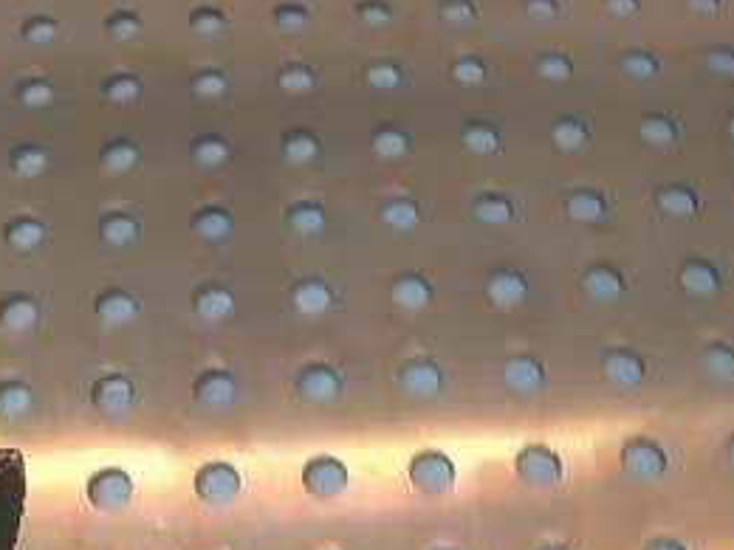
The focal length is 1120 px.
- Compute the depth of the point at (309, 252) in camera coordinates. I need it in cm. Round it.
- 24 cm
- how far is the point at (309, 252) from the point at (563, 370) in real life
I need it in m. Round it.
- 0.06 m
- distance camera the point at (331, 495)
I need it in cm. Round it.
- 21 cm
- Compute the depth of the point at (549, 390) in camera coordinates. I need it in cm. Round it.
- 23 cm
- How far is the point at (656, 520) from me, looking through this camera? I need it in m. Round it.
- 0.21 m
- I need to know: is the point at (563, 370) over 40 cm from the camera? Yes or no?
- no
